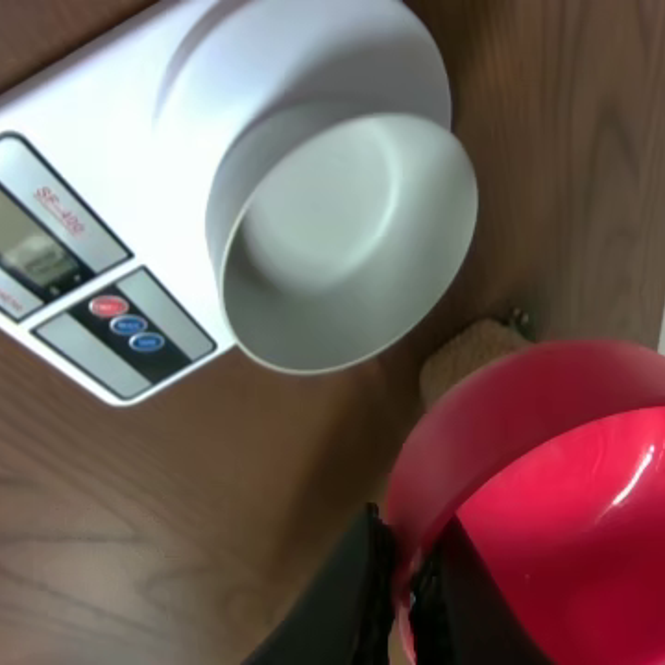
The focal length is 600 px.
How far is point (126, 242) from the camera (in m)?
0.248
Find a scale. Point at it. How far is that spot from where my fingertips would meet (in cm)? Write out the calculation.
Where the fingertips would meet: pixel (400, 545), depth ~ 9.5 cm
Scale: pixel (67, 204), depth ~ 22.5 cm
Ahead = object depth - fingertip depth = 22.5 - 9.5 = 13.0 cm
Right of the fingertips ~ -12.7 cm
Down from the fingertips ~ -8.3 cm
Distance = sqrt(ahead**2 + right**2 + down**2) = sqrt(13.0**2 + (-12.7)**2 + (-8.3)**2) = 20.0 cm
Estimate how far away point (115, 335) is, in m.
0.276
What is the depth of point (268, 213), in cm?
25.8
